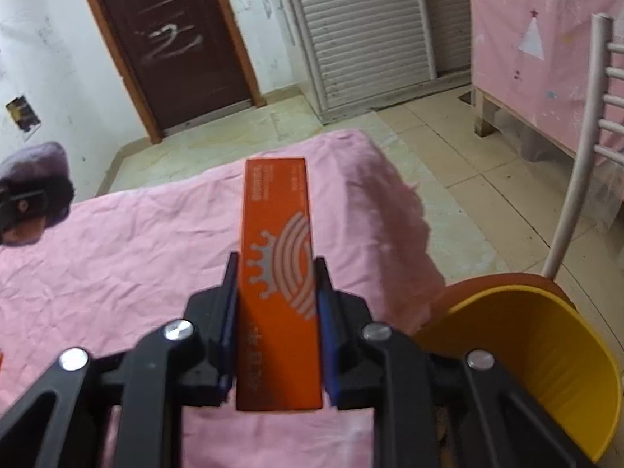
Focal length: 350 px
With the yellow bin at (544, 354) as the reference, is the flat orange box at (278, 281) to its left or right in the image?
left
Is the yellow bin at (544, 354) a place that the flat orange box at (278, 281) reaches by moving closer to the camera or farther from the camera?
farther
Does the flat orange box at (278, 281) measure less than 6 cm in width?
yes
In this photo, which way must the flat orange box at (278, 281) travel vertically to reach the yellow bin at (544, 354): up or down?
down
